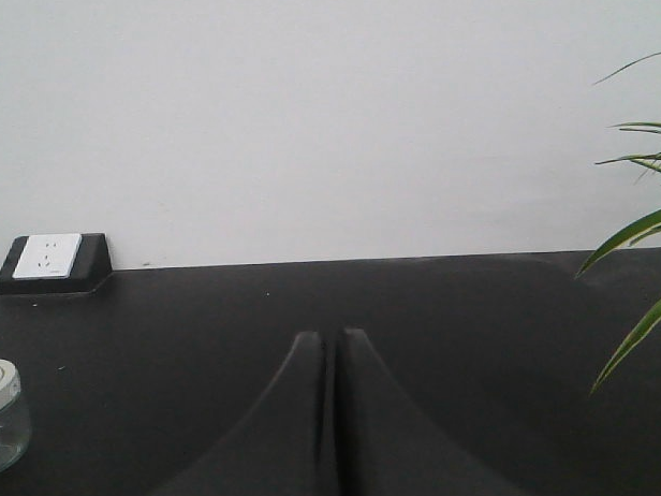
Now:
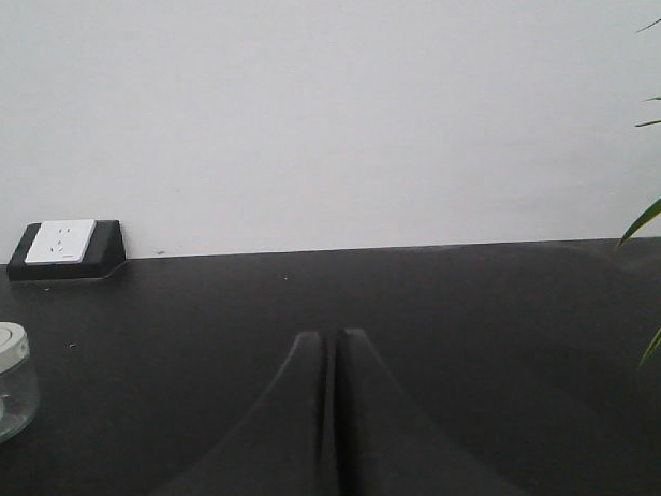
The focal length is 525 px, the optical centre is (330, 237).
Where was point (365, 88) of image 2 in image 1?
[346, 106]
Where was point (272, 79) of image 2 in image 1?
[254, 98]
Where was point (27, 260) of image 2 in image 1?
[15, 275]
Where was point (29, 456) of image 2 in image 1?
[24, 486]
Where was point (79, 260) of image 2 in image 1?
[66, 275]
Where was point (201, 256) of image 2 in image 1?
[186, 267]
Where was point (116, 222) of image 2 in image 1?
[102, 235]
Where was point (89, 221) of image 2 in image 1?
[75, 235]
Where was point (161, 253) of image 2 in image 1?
[146, 265]
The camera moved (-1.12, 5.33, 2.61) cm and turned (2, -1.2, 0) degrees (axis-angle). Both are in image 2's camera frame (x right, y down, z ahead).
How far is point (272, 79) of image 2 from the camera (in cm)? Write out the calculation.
Match in image 1: (254, 98)
Lens distortion: small
With the camera's turn undone = (254, 98) rotated by (-2, 1.2, 0) degrees = (266, 118)
Shift in y = 118 - 79 = 39 px
Pixels from centre = 118 - 237 = -119 px
Depth = (focal length * move down - pixels from centre * move ahead) / shift = (525 * 5.33 - (-119) * 2.61) / 39 = (2798.25 - (-310.59)) / 39 = 3108.84 / 39 = 79.7 cm
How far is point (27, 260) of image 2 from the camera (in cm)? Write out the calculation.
Match in image 1: (15, 275)
Lens distortion: small
With the camera's turn undone = (15, 275) rotated by (-2, 1.2, 0) degrees = (29, 293)
Shift in y = 293 - 260 = 33 px
Pixels from centre = 293 - 237 = 56 px
Depth = (focal length * move down - pixels from centre * move ahead) / shift = (525 * 5.33 - 56 * 2.61) / 33 = (2798.25 - 146.16) / 33 = 2652.09 / 33 = 80.4 cm
